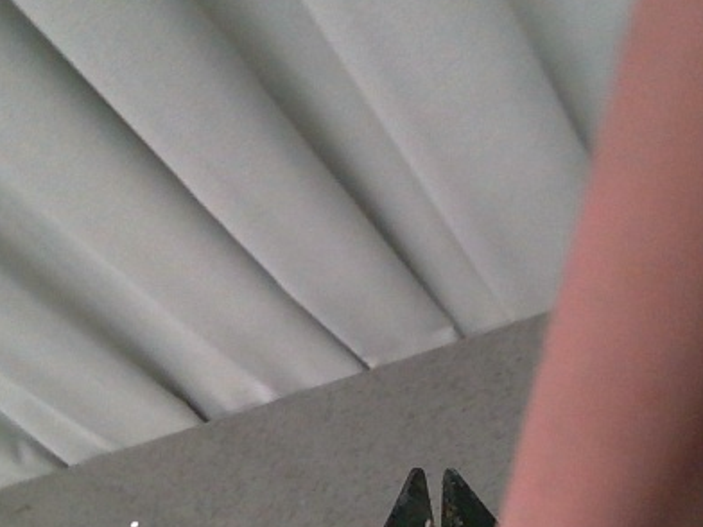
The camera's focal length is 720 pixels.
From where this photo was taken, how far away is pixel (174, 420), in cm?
65.5 cm or so.
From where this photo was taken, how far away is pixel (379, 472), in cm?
It's roughly 48.9 cm from the lens.
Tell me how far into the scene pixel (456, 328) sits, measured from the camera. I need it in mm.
535 mm, roughly.
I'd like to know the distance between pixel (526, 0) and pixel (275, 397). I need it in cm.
37.2 cm or so.
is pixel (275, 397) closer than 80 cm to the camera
Yep.
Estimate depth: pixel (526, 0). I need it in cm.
Around 38.5 cm.
